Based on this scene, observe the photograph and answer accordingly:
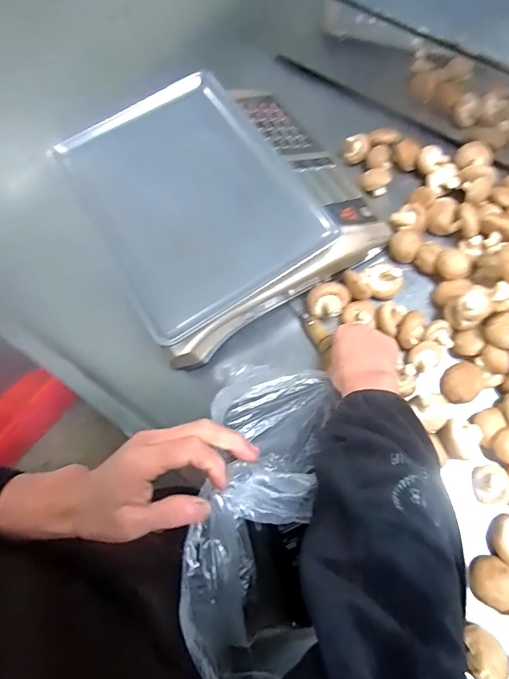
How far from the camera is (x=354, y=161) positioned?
2.039ft

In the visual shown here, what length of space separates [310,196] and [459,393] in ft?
1.081

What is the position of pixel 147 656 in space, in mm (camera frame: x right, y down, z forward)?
(-67, 216, 335)

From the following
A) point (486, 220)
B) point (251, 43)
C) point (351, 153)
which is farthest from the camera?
point (251, 43)

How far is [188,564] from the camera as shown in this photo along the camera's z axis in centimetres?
35.5

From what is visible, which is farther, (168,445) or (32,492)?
(32,492)

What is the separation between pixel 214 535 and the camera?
360 millimetres

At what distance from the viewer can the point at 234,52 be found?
803 millimetres

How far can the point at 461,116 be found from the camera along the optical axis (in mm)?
582

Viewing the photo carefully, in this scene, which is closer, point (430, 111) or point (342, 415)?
point (342, 415)

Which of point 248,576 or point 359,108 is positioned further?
point 359,108

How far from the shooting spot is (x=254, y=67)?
0.761 m

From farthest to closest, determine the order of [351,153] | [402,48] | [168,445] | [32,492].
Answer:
[402,48] → [351,153] → [32,492] → [168,445]

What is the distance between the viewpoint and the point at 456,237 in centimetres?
56.8

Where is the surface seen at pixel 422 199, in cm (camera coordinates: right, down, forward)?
(24.3, -20.2, 56.6)

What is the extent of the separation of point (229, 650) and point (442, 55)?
0.829 meters

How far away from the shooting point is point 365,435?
0.351m

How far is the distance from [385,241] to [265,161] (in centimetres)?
20.4

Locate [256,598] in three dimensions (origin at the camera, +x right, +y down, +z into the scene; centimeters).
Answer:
(0.9, 25.0, 44.9)

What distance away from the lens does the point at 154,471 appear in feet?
1.134

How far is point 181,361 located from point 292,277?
16.8 cm

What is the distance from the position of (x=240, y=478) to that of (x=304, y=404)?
106 mm

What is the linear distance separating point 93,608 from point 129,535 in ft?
0.168
